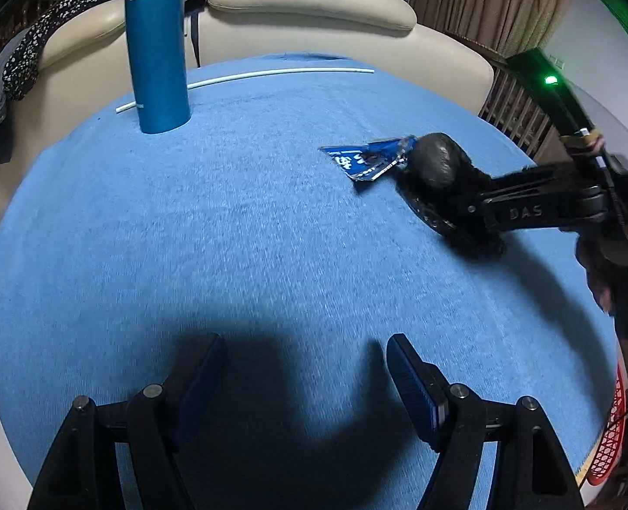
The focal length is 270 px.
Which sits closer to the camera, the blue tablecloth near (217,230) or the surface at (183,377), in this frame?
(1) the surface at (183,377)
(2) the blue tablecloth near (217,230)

1

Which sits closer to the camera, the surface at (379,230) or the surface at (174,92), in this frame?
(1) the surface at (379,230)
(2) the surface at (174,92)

1

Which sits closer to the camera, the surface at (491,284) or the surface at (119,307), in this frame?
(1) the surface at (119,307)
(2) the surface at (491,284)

1

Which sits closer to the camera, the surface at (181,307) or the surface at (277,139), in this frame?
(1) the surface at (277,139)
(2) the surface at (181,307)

2

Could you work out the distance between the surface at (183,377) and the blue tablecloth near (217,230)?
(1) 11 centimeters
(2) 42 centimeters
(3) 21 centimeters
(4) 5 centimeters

1

